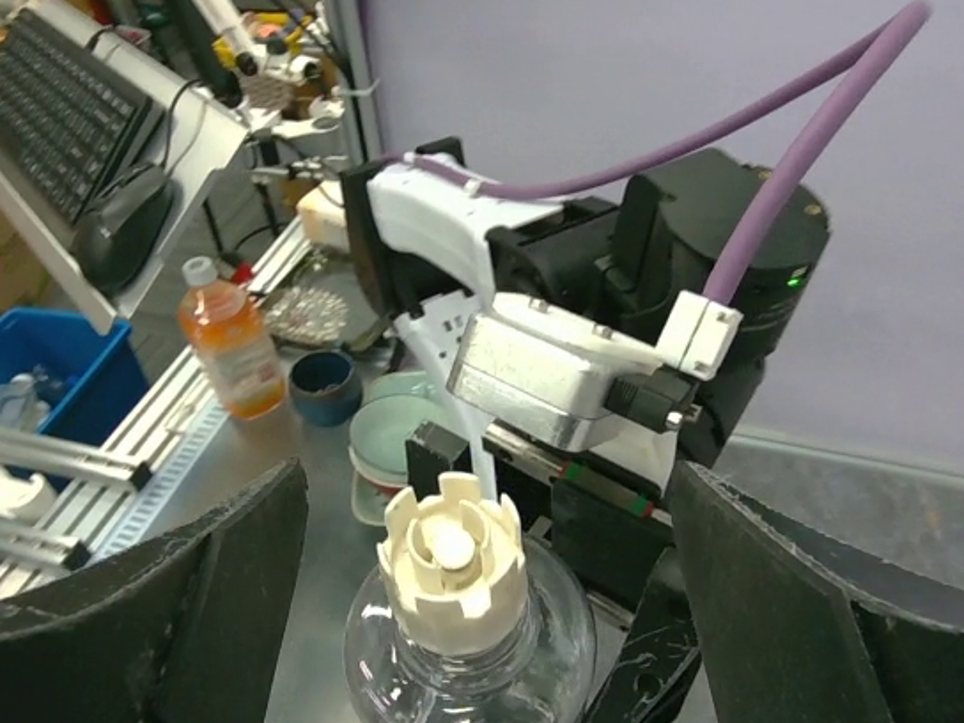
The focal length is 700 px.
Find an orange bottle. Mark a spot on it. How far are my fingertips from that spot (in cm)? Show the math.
Where the fingertips would meet: pixel (489, 483), depth: about 14.9 cm
Orange bottle: pixel (229, 342), depth: about 75.4 cm
Forward = object depth - fingertip depth = 75.4 - 14.9 = 60.5 cm
Right of the fingertips: about -29.1 cm
Down from the fingertips: about -6.8 cm
Straight-line distance = sqrt(forward^2 + right^2 + down^2) = sqrt(60.5^2 + (-29.1)^2 + (-6.8)^2) = 67.5 cm
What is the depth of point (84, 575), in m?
0.091
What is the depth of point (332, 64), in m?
0.692
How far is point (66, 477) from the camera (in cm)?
79.3
